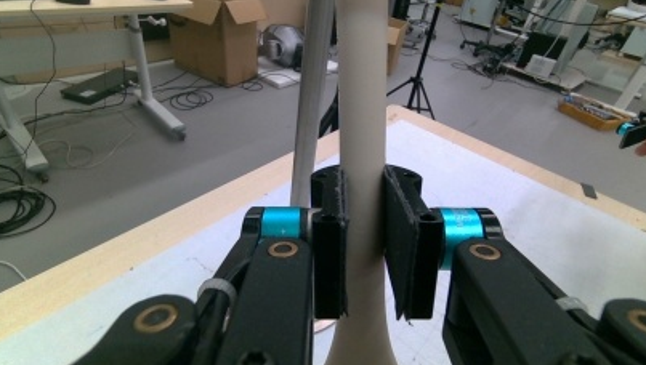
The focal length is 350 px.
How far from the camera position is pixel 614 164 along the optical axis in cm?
215.6

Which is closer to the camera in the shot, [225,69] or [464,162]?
[464,162]

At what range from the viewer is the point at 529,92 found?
3062 mm

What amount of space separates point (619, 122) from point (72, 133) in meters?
3.54

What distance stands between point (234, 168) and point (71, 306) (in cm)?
131.1

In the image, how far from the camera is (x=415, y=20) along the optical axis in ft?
13.47

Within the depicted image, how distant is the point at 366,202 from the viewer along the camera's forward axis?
10.0 cm

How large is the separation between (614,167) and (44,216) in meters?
2.96

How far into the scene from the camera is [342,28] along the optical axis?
93 millimetres

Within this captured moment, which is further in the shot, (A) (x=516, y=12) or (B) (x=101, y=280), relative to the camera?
(A) (x=516, y=12)

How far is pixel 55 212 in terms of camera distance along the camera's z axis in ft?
4.25

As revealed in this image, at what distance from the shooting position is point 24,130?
1532 mm

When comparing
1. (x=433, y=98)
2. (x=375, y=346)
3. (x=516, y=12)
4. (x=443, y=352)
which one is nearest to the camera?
(x=375, y=346)

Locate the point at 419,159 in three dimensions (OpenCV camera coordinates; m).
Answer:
(0.181, -0.044, 0.649)

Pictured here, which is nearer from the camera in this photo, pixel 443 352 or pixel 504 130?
pixel 443 352

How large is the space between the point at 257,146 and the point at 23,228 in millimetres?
977

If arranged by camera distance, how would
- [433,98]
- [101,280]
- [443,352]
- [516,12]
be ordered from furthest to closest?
[516,12], [433,98], [101,280], [443,352]

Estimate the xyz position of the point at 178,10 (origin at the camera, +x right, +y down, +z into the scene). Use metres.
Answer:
(-0.574, -0.687, 1.382)

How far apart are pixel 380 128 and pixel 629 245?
0.64 meters

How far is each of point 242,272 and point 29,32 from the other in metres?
1.99

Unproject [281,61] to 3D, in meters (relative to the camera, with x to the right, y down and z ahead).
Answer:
(-0.310, -0.907, 2.599)

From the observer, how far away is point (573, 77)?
336.0 cm

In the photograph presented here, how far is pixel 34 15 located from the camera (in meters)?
1.09
